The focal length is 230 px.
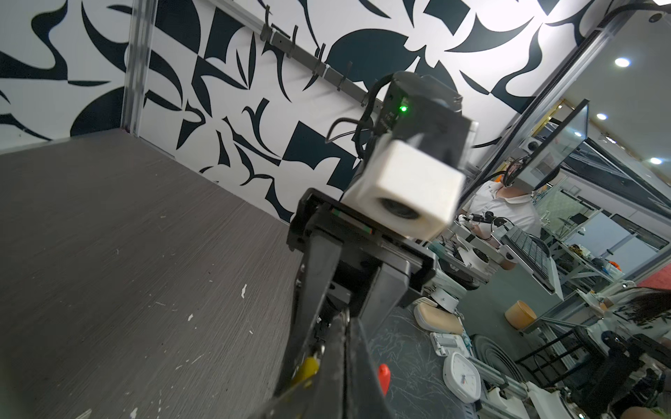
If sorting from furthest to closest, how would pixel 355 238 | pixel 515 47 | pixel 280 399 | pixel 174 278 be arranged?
pixel 515 47 → pixel 174 278 → pixel 355 238 → pixel 280 399

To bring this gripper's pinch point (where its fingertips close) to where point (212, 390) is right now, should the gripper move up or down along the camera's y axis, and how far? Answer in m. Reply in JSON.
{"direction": "down", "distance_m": 0.238}

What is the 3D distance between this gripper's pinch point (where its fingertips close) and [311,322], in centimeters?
3.1

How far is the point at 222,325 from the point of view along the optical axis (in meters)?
0.457

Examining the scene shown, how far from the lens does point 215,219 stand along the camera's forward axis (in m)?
0.645

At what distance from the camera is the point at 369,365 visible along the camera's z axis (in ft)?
0.239

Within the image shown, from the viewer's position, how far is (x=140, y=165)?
25.48 inches

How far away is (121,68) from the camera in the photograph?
662 mm

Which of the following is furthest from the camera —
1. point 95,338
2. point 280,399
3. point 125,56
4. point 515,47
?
point 125,56

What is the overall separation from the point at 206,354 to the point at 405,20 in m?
0.803

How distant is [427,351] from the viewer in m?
0.673

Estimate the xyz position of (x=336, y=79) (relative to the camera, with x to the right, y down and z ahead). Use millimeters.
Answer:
(-20, -306, 634)

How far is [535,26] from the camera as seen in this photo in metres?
0.571

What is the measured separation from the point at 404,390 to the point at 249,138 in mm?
778

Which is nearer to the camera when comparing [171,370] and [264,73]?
[171,370]

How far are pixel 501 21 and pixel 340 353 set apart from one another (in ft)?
2.555

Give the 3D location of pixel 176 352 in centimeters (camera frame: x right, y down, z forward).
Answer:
(-28.1, 23.7, 39.1)

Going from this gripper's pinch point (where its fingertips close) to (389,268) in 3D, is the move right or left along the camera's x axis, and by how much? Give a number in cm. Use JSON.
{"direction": "right", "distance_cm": 2.8}

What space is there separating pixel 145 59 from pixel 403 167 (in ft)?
3.041

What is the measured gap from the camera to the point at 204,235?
0.588 m

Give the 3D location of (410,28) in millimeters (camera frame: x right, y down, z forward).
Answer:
(167, -408, 595)

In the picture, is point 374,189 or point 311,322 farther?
point 311,322

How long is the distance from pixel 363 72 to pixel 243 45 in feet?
1.111

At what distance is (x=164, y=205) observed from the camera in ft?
1.946

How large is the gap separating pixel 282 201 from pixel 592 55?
0.922 m

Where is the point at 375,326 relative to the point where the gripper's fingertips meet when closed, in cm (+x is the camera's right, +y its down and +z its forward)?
(1.7, 1.3, 3.2)

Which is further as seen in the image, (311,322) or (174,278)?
(174,278)
